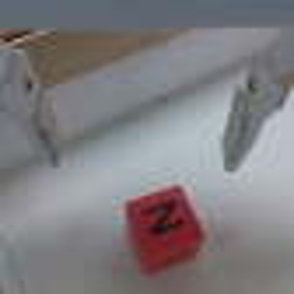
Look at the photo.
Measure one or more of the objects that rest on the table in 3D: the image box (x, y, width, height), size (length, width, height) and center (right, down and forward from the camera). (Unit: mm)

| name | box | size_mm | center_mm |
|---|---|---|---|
| red letter cube | [126, 186, 77, 87] | [37, 35, 34] | [9, 52, 221] |

